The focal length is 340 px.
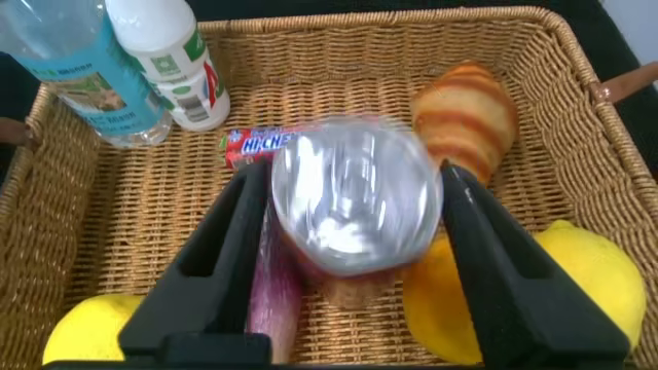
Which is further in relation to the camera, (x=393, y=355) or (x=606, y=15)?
(x=606, y=15)

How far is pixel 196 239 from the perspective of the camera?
99 millimetres

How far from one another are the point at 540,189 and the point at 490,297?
22.5 cm

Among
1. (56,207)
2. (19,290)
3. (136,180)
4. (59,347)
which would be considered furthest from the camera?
(136,180)

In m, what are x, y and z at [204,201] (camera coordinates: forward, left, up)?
(0.271, 0.100, -0.011)

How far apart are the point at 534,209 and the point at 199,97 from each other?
27.6cm

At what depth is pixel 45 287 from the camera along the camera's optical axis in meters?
0.22

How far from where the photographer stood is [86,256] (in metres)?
0.25

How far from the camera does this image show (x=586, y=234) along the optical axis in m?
0.19

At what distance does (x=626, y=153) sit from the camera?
0.704ft

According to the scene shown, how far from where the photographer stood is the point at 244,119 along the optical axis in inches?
11.99

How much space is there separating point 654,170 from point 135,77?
41.8 cm

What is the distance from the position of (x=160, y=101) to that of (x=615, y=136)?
336mm

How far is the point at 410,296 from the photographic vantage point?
194 mm

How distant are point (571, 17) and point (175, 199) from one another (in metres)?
0.45

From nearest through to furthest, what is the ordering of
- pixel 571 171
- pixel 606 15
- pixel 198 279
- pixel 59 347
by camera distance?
pixel 198 279 → pixel 59 347 → pixel 571 171 → pixel 606 15

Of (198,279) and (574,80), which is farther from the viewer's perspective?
(574,80)

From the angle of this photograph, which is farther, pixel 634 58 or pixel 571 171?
pixel 634 58

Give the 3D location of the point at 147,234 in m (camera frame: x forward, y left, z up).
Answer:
(0.261, 0.141, -0.036)

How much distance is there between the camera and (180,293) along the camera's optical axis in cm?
8.2

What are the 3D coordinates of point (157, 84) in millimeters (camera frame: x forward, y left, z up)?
(239, 122, 75)

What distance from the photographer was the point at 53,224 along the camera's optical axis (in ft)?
0.77

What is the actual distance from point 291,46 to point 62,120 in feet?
0.61
